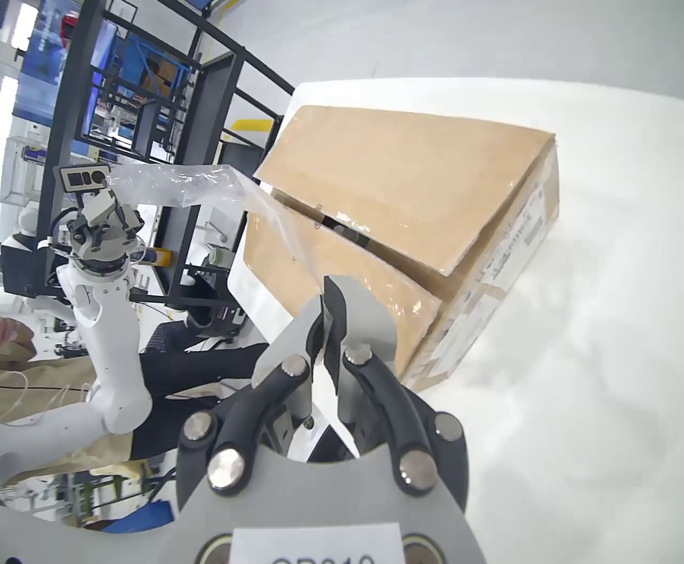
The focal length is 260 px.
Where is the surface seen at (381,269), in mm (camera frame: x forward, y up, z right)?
(216, 7, 39)

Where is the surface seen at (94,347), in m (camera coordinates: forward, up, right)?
(0.462, -0.125, -0.444)

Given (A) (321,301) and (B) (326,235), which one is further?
(B) (326,235)

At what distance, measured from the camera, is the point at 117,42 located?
2.425 meters

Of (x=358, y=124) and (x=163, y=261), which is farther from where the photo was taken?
(x=163, y=261)

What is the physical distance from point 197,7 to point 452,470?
15.557ft

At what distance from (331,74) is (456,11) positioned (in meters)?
0.762

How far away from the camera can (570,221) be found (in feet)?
0.883

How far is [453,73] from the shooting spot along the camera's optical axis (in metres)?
1.043

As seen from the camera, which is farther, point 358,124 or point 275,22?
point 275,22

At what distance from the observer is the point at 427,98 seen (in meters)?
0.400

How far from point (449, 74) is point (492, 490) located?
1.406 m

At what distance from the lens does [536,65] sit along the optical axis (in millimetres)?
839

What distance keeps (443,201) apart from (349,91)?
47.7 cm

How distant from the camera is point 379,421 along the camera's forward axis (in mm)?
70

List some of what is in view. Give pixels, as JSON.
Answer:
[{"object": "clear tape strip", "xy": [176, 181]}]

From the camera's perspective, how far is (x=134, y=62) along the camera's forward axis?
2592 mm

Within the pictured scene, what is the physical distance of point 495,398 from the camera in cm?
30.2
